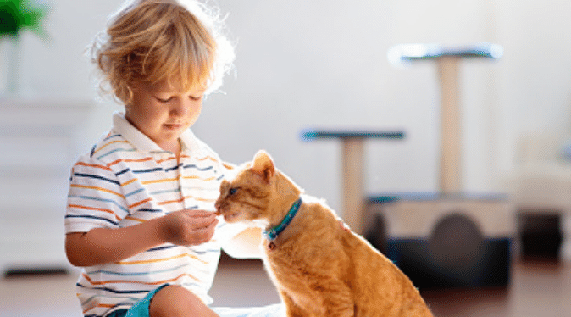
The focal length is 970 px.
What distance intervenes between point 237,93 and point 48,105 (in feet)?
3.88

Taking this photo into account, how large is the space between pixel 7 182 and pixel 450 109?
202 centimetres

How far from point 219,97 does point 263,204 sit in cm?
357

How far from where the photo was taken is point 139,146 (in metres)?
1.79

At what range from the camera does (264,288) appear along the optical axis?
370 cm

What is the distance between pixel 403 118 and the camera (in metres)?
5.57

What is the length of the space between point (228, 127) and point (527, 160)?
1696mm

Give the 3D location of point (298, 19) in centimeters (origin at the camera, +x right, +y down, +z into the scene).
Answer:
(7, -76, 539)

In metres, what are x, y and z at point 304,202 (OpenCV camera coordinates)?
(0.03, 0.08, 1.73)

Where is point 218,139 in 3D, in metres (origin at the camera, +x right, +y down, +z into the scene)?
(-0.36, -0.10, 5.21)

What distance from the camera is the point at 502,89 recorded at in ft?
18.5

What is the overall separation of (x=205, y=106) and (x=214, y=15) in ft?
10.1

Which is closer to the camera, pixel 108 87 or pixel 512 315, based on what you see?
pixel 108 87

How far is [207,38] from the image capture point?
1.80 meters

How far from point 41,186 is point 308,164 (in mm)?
1569

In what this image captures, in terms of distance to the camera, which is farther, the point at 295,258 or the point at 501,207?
the point at 501,207

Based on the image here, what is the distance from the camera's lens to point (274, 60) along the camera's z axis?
210 inches

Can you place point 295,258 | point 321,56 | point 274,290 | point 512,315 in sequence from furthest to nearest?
point 321,56, point 274,290, point 512,315, point 295,258

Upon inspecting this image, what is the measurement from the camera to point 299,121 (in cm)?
540

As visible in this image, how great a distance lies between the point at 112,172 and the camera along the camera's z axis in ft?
5.73

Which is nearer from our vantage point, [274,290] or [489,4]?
[274,290]

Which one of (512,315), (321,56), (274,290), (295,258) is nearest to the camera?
(295,258)

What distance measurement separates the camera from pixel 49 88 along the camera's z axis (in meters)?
5.05
